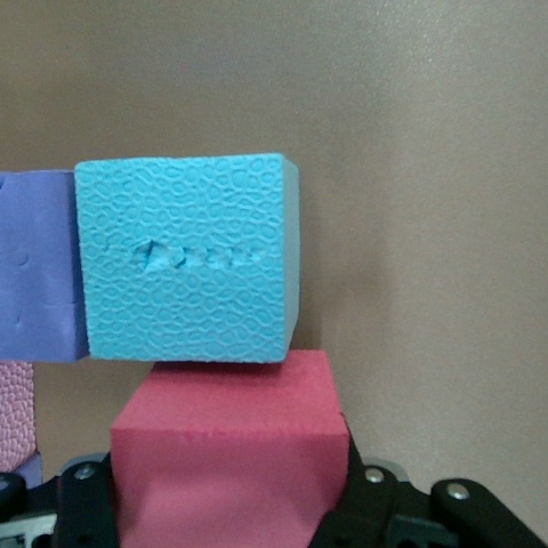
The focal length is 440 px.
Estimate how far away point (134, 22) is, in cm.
17.2
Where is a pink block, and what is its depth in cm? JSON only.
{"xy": [228, 453], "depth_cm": 10.8}
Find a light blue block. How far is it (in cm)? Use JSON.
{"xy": [191, 239], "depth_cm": 12.3}
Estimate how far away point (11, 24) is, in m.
0.178
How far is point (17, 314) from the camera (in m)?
0.135
